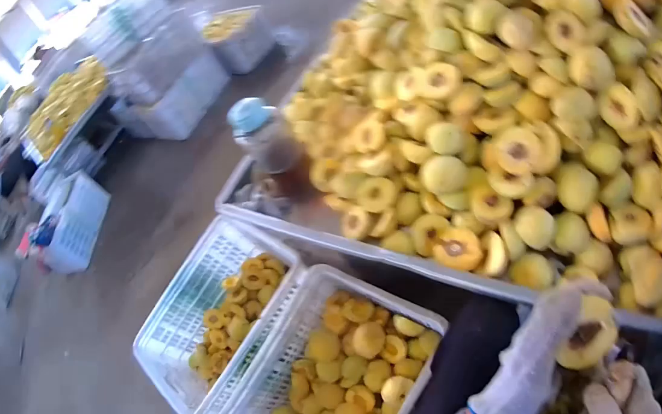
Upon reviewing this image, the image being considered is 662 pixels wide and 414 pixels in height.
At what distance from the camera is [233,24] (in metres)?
2.009

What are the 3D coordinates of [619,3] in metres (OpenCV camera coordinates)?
(0.456, -0.314, 0.386)

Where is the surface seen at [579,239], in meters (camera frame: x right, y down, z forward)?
(0.374, 0.055, 0.470)

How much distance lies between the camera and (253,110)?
0.652 metres

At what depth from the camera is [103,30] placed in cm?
175.2

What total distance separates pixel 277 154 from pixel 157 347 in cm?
73.9

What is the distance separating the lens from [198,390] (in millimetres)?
948

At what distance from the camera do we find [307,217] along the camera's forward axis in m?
0.795

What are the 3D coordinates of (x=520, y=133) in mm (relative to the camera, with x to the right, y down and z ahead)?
(282, -107, 496)

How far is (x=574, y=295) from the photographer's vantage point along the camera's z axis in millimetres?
264

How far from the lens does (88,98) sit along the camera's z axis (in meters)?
1.871

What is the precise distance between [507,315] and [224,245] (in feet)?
2.865

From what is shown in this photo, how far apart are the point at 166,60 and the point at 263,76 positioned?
588mm

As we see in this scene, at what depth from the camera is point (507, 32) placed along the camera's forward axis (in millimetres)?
518

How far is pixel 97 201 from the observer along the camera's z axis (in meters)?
1.829
